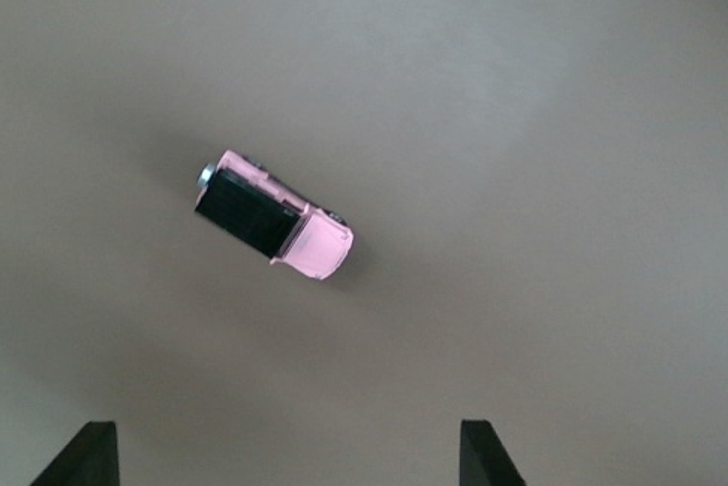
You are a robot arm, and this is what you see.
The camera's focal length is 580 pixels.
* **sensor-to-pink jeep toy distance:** 45.1 centimeters
